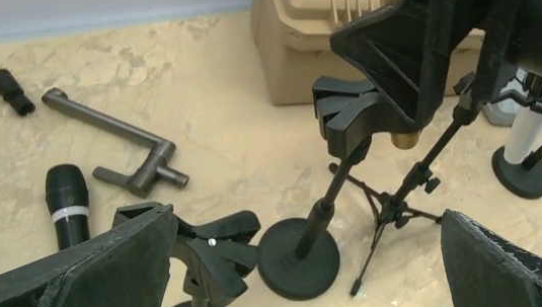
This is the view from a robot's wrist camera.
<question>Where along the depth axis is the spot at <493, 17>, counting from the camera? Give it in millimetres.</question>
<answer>159 mm</answer>
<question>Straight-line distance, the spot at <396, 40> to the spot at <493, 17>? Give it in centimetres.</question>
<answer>4.9 cm</answer>
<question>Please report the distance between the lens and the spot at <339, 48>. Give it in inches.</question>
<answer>8.8 in</answer>
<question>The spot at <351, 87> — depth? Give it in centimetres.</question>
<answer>31.7 cm</answer>
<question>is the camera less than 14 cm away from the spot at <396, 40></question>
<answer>Nope</answer>
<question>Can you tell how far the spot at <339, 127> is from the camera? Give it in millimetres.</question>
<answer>303 mm</answer>
